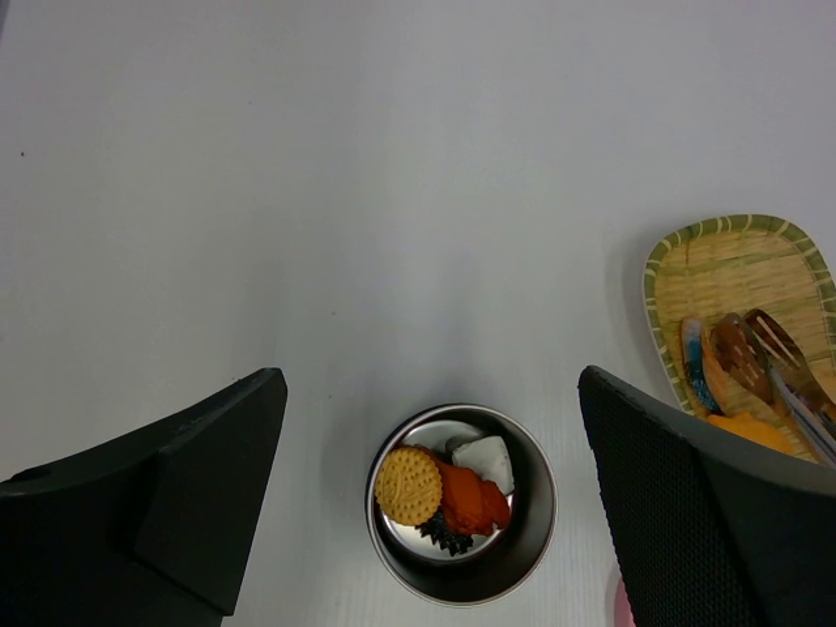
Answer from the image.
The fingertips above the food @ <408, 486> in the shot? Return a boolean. true
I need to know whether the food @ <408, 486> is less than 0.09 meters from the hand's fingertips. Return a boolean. false
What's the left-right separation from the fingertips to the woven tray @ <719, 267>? 0.241 meters to the right
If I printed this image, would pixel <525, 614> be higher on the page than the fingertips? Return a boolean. false
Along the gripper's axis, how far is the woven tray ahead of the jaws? 0.222 meters
